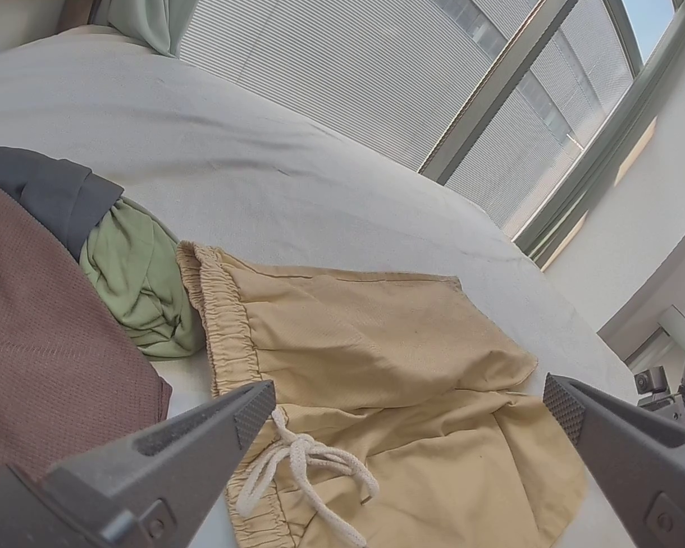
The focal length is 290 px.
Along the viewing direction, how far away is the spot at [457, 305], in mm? 450 mm
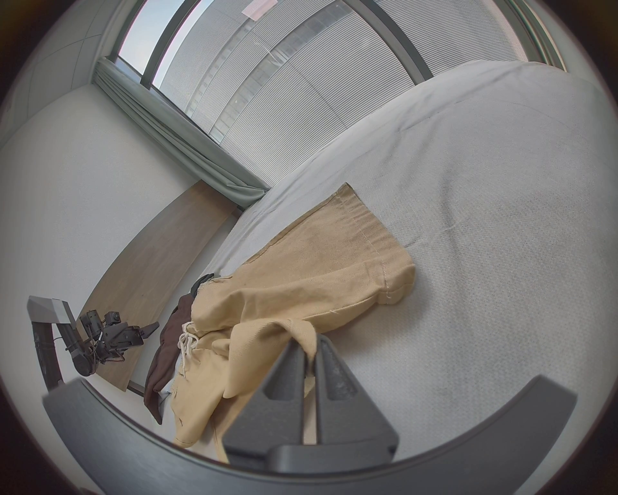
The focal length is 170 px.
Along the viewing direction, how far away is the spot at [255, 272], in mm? 272 mm
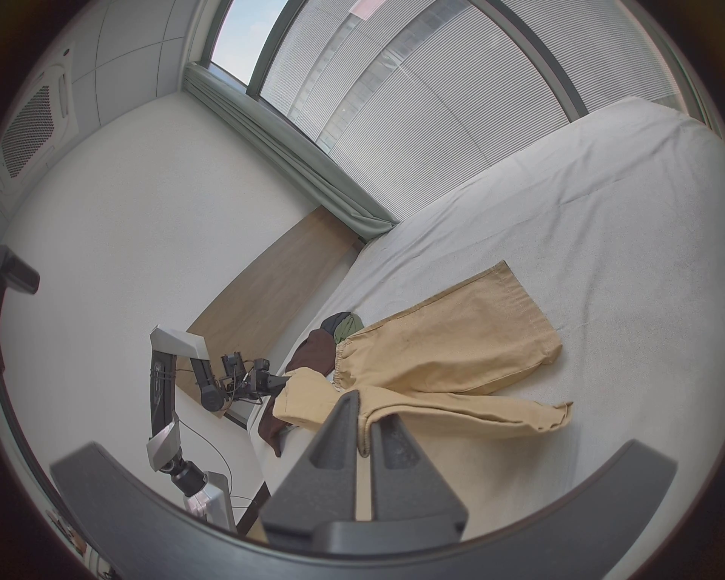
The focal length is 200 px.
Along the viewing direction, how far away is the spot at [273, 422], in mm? 466 mm
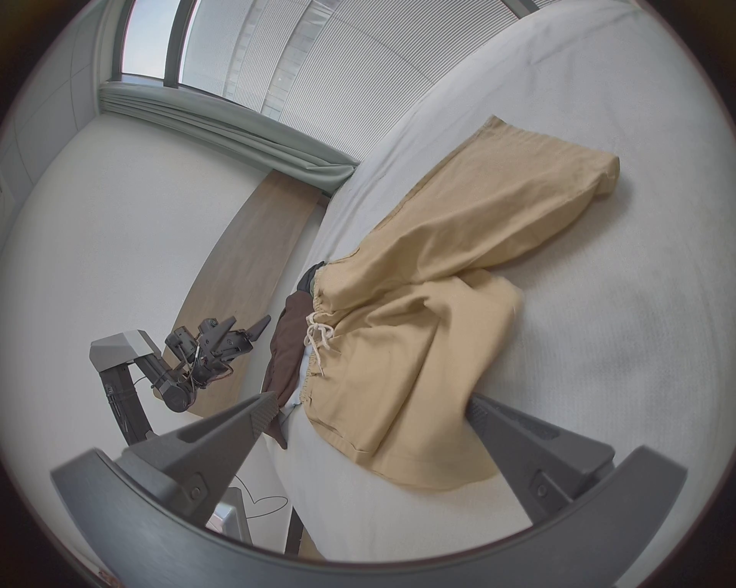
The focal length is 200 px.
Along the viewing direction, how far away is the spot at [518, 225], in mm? 111 mm
